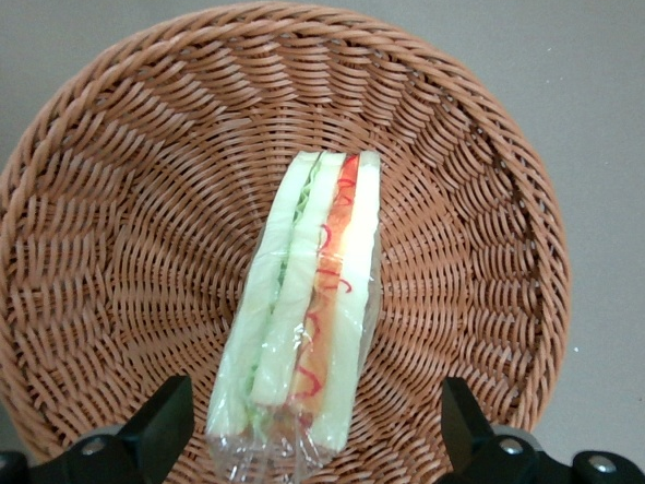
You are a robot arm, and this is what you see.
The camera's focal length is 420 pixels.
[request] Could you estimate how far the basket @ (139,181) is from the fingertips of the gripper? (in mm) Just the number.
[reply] 164
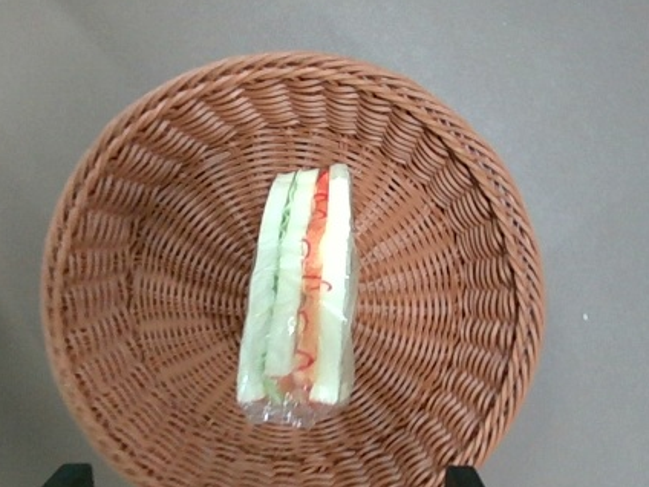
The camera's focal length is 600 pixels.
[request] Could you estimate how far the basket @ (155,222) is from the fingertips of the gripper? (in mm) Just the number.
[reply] 255
